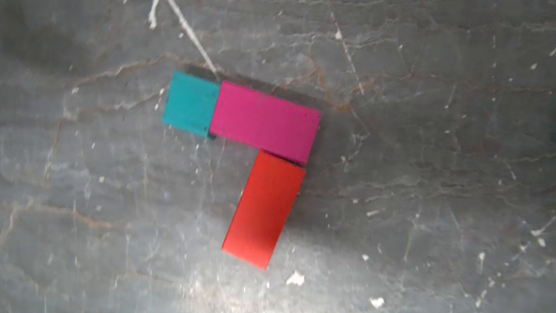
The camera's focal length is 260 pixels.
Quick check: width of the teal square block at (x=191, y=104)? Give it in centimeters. 2.9
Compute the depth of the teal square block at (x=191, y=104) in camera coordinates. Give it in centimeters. 15.7
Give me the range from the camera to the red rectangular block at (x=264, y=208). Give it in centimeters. 15.4
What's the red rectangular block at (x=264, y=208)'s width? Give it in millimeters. 29
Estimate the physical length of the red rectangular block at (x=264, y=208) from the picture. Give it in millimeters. 60
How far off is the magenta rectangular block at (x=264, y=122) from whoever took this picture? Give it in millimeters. 152
